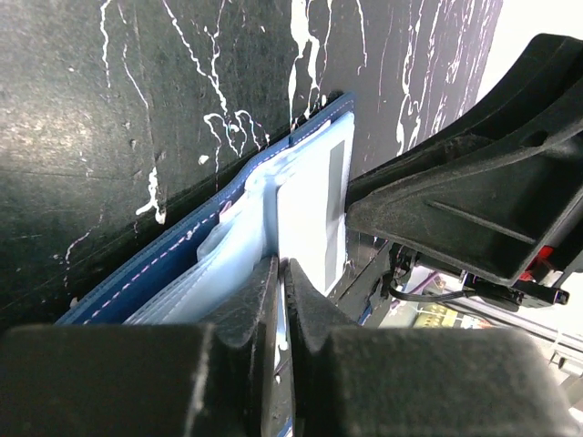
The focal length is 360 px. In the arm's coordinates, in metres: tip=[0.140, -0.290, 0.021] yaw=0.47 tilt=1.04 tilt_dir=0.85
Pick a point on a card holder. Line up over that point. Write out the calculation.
Card holder: pixel (167, 257)
Going straight down, the gripper lands at: (266, 260)
Error right in the image ≈ -0.050 m
Error up in the image ≈ 0.034 m
Image right, in the arm's axes = (cos(yaw), sin(yaw)) = (cos(0.47), sin(0.47)) = (0.892, 0.453)
Image up, in the arm's axes = (-sin(yaw), cos(yaw)) = (-0.453, 0.892)
Move = error right · image right + error up · image up = -0.050 · (0.892, 0.453) + 0.034 · (-0.453, 0.892) = (-0.060, 0.008) m
Goal = tip + move = (0.140, -0.290) + (-0.060, 0.008) = (0.080, -0.282) m
Length of the move = √((-0.060)² + 0.008²) = 0.061 m
Lined up before the move (within 0.02 m)? 0.061 ≥ 0.02, so no
